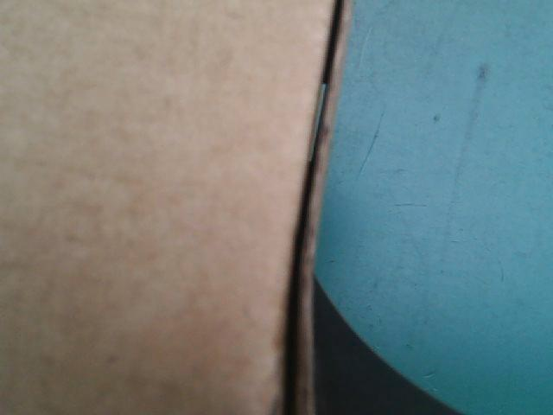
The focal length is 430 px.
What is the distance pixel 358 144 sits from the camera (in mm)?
260

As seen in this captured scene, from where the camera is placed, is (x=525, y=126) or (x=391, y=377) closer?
(x=391, y=377)

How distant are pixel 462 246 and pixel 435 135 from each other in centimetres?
6.9

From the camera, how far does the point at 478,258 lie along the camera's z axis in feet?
0.84

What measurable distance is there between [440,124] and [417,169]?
2.9 cm

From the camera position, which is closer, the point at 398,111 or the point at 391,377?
the point at 391,377

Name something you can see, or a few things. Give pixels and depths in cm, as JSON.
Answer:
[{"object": "teal-green cover", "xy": [450, 173], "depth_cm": 25.6}]

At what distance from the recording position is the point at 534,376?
258mm

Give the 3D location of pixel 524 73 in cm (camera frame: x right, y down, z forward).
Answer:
(14.6, -6.7, 25.3)

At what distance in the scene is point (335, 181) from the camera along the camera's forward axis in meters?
0.26

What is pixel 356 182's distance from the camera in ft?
0.85

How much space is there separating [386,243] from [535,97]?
0.12 meters

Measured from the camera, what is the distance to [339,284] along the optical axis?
0.26 metres

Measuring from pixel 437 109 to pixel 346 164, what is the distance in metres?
0.06

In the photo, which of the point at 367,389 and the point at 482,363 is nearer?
the point at 367,389

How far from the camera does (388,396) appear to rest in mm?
64

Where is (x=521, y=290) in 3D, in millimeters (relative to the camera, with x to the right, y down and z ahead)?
(146, 61, 256)

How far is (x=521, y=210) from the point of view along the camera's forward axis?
0.835ft
